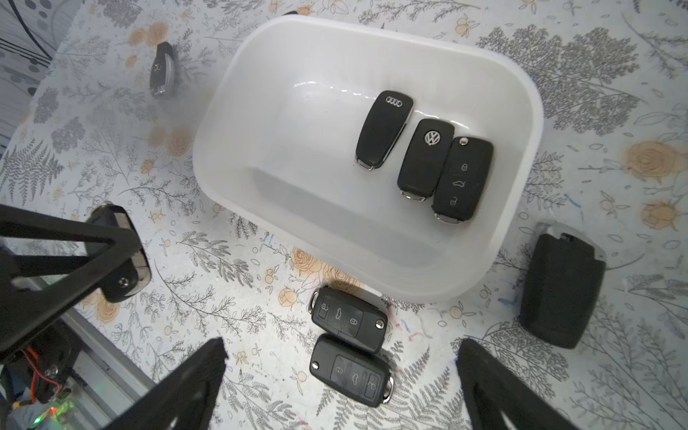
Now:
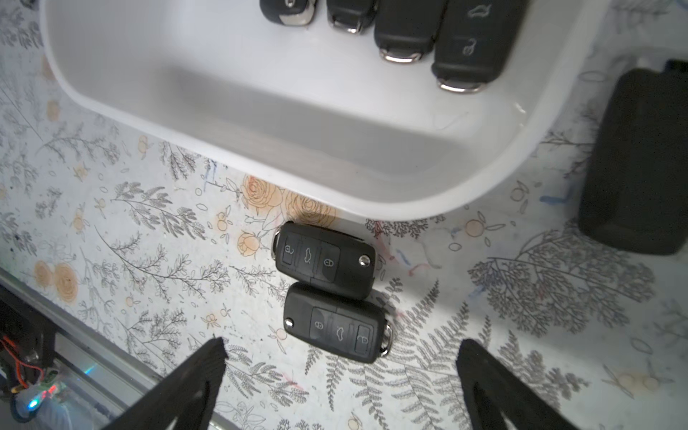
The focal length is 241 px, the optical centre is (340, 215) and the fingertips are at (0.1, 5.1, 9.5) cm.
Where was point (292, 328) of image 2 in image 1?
[317, 370]
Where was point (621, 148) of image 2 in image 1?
[540, 277]
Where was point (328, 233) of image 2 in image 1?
[354, 299]
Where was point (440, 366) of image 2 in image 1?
[427, 418]
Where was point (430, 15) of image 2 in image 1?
[430, 179]
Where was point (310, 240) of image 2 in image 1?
[341, 303]
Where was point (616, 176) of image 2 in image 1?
[538, 294]
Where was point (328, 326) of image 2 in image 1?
[346, 372]
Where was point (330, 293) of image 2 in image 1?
[351, 346]
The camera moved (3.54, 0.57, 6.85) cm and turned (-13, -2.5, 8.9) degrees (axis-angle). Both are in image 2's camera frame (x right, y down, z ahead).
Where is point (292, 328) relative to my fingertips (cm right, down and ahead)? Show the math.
In image 1: (317, 370)
Lens distortion: small
With the camera's turn undone = (317, 370) rotated by (13, 2.5, -8.9) degrees = (347, 302)
Shift in x = 347 − 292 = 55 px
Pixels from centre = 347 − 340 = 7 px
Depth = (focal length × move right − pixels from centre × move ahead) ÷ shift = (241 × 3.54 − 7 × 6.85) ÷ 55 = (853.14 − 47.95) ÷ 55 = 805.19 ÷ 55 = 14.6 cm
Right of the camera ≈ -2.9 cm
Down from the camera ≈ 6.4 cm
Offset = (right, down, depth) − fingertips = (-2.9, 6.4, 14.6) − (0.1, 5.1, 9.5) = (-3.0, 1.3, 5.1) cm
Would closing now pinch that exact spot? no
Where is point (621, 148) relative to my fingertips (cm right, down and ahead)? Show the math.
In image 1: (540, 277)
Lens distortion: small
With the camera's turn undone = (540, 277) rotated by (13, 2.5, -8.9) degrees = (558, 190)
Shift in x = 558 − 621 = -63 px
Pixels from centre = 558 − 340 = 218 px
Depth = (focal length × move right − pixels from centre × move ahead) ÷ shift = (241 × 3.54 − 218 × 6.85) ÷ (-63) = (853.14 − 1493.3) ÷ (-63) = -640.16 ÷ (-63) = 10.2 cm
Right of the camera ≈ 11.9 cm
Down from the camera ≈ -2.6 cm
Offset = (right, down, depth) − fingertips = (11.9, -2.6, 10.2) − (0.1, 5.1, 9.5) = (11.8, -7.7, 0.7) cm
Would closing now pinch that exact spot? no
